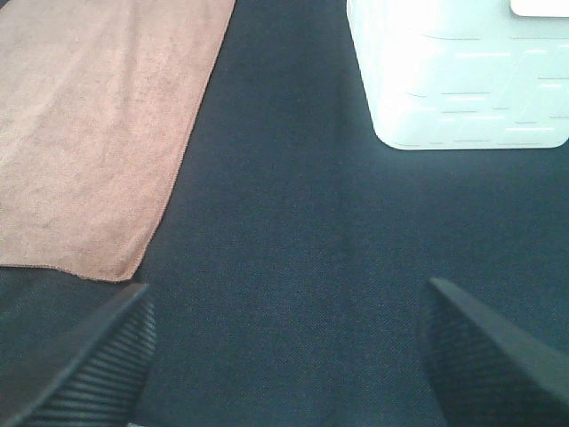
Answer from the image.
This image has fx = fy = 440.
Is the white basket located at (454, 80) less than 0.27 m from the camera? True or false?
False
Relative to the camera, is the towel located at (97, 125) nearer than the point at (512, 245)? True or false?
False
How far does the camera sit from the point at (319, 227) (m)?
0.401 m
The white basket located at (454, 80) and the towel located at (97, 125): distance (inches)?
14.1 in
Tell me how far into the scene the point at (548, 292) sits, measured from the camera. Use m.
0.367 m
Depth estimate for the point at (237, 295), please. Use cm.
35.7 cm
